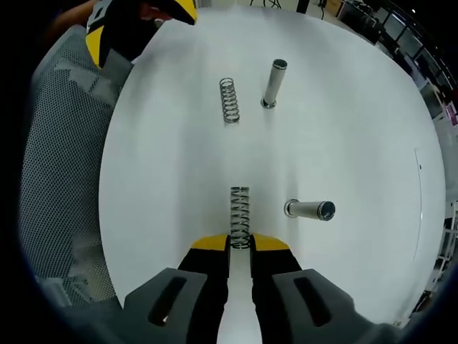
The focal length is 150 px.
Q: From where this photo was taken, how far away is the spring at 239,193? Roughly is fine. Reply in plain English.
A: The depth of the spring at 239,193 is 13 centimeters.
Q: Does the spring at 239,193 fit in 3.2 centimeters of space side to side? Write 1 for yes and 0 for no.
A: 1
